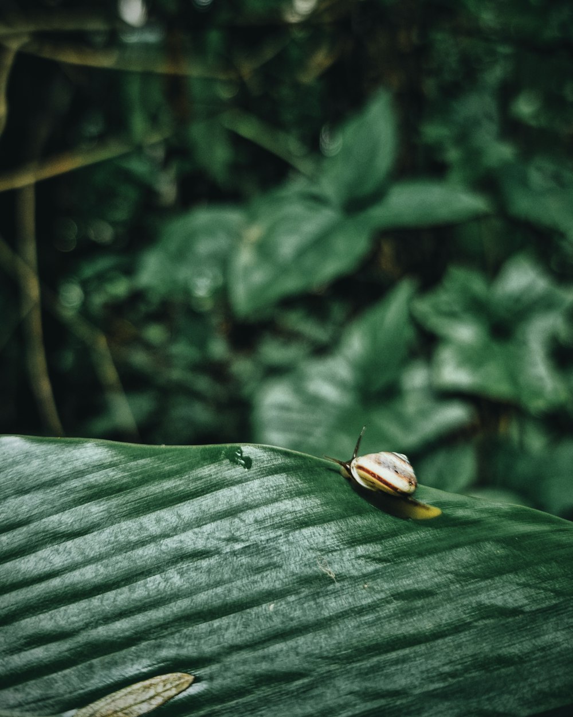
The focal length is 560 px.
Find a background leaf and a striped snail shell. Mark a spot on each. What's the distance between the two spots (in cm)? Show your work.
Background leaf: pixel (361, 390), depth ≈ 34.2 cm
Striped snail shell: pixel (380, 471), depth ≈ 15.2 cm
Difference in the image plane ≈ 2.3 cm
Depth difference = 34.2 - 15.2 = 19.0 cm
Distance = √(difference in the image plane² + depth difference²) = √(2.3² + 19.0²) = 19.1 cm
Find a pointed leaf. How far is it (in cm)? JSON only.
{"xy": [293, 247], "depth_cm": 30.1}
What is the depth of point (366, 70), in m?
0.367
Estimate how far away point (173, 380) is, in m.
0.500
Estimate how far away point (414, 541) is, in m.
0.139
